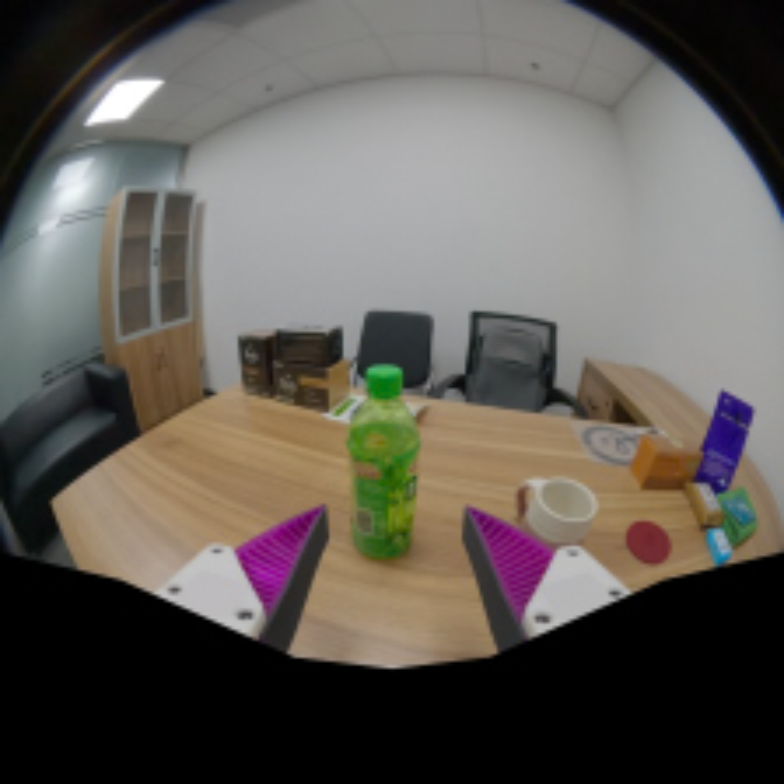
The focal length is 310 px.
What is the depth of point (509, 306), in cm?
156.0
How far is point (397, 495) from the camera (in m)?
0.27
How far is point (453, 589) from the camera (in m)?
0.27
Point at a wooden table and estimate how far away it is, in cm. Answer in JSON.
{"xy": [211, 481], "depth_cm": 40.6}
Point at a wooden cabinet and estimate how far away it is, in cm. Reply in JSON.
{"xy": [155, 306], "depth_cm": 190.1}
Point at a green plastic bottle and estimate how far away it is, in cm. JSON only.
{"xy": [383, 467], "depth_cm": 25.8}
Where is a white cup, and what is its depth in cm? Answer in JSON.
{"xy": [561, 505], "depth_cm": 31.3}
